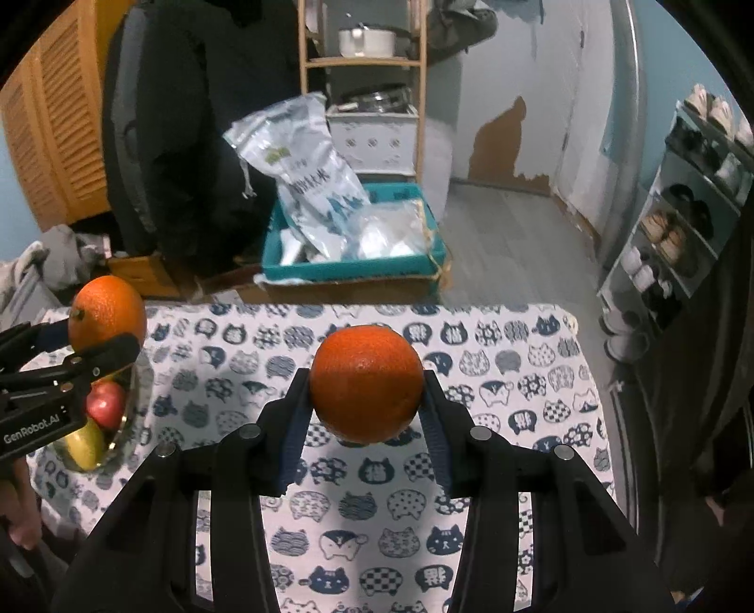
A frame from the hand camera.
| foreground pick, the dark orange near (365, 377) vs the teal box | dark orange |
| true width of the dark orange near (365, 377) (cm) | 4.1 |
